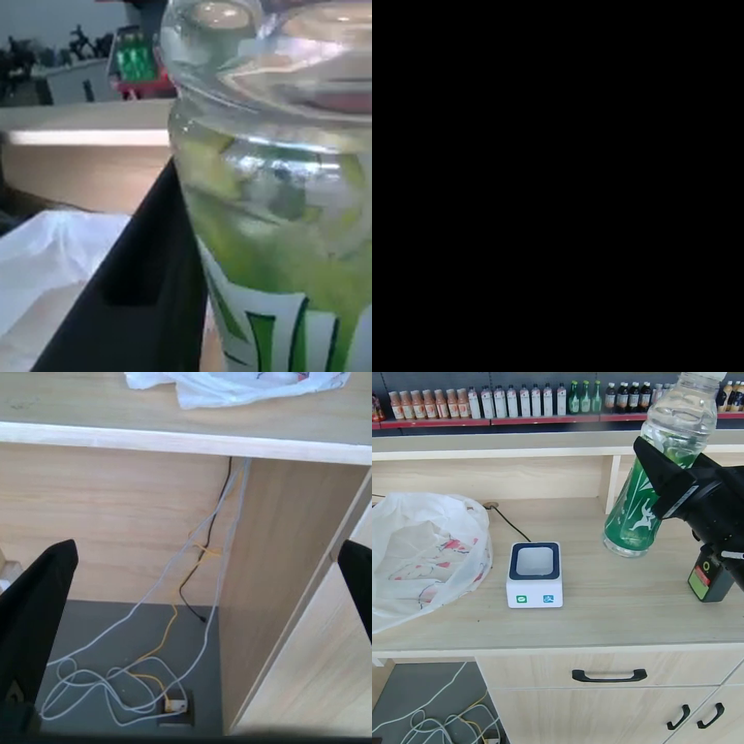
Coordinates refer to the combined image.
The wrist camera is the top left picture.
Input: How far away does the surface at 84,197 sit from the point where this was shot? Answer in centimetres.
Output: about 91 cm
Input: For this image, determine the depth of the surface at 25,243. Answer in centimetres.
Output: about 59 cm
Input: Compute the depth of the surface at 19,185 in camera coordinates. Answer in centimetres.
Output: about 101 cm
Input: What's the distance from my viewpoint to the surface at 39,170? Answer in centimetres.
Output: about 96 cm
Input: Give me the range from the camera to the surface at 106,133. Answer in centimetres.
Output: about 65 cm
